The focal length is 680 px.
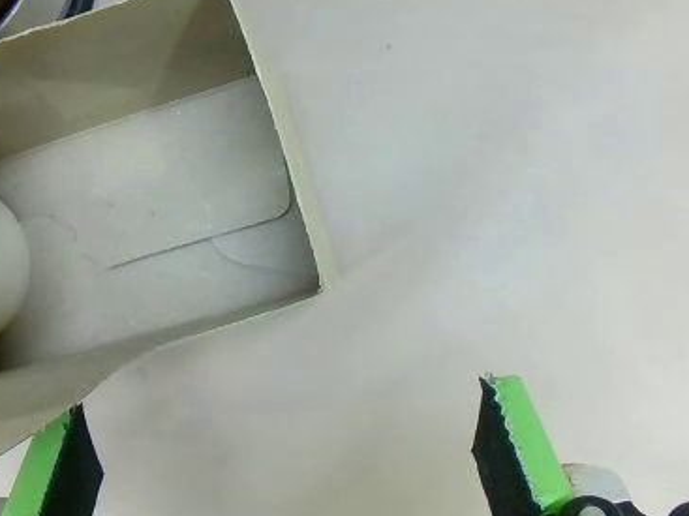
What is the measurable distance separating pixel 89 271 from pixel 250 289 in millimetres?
63

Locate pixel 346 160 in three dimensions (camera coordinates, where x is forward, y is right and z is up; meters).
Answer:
(0.242, 0.001, 0.035)

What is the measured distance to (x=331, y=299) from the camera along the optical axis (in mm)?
241

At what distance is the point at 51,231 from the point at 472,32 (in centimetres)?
17.8

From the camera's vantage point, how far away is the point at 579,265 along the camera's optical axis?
237mm

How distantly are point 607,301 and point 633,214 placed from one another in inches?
1.30

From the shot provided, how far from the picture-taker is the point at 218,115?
24.5 centimetres

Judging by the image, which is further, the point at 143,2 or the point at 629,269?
the point at 629,269

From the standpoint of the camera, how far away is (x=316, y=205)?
240 mm

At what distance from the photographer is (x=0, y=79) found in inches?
7.07

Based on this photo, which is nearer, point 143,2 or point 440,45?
point 143,2

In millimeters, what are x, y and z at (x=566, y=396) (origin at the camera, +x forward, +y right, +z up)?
(236, 81, -50)

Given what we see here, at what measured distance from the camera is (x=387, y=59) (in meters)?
0.243

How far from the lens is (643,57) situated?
0.783 ft

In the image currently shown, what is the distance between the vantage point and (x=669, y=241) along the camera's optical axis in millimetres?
236

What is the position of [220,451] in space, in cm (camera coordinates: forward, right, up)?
(24.0, -4.4, -7.1)

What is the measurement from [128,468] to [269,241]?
10.2cm

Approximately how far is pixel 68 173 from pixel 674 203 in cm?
23.2

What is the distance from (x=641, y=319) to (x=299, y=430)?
5.17 inches

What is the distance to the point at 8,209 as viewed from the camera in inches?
9.68
